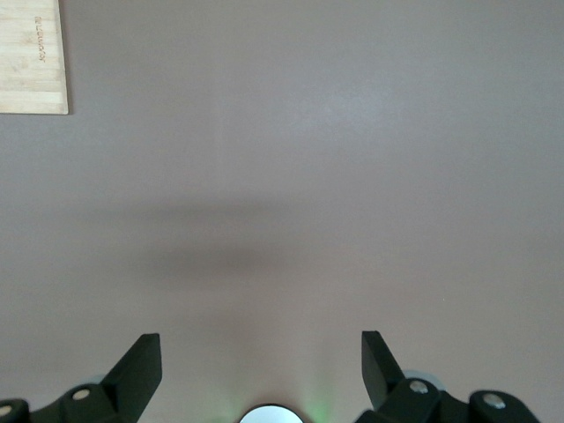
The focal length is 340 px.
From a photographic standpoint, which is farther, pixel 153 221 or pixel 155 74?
pixel 153 221

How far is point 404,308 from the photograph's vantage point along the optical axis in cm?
65.9

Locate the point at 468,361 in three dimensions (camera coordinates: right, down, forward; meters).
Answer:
(0.369, 0.298, 0.677)

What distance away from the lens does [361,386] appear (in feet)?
2.272

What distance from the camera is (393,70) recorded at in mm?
577

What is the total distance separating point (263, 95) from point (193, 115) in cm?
12.9

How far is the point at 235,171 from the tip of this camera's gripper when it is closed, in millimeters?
477

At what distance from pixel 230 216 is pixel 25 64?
0.427 meters

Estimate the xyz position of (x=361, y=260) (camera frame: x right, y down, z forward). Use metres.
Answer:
(0.146, 0.089, 0.642)

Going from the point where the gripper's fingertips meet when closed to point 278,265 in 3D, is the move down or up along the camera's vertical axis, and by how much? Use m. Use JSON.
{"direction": "down", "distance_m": 0.040}

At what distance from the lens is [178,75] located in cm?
58.6

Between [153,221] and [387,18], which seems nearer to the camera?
[387,18]

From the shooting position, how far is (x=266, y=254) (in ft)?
2.110

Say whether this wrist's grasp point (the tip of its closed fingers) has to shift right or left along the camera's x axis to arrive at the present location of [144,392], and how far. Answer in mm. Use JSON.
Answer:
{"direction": "left", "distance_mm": 44}

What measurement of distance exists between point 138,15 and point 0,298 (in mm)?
603

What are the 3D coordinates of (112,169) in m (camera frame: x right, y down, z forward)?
(-0.313, -0.079, 0.618)

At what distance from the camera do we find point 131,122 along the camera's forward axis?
60.2cm

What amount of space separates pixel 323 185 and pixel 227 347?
375 millimetres

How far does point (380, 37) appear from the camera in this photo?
1.864 ft

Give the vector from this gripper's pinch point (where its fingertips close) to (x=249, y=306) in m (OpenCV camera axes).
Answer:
(-0.056, 0.122, 0.500)

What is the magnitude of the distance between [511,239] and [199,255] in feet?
1.916

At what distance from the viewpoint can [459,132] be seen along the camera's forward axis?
59.4 cm

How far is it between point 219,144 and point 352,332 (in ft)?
1.441

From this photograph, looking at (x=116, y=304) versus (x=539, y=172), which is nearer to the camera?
(x=539, y=172)

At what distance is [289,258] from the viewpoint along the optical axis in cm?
64.4
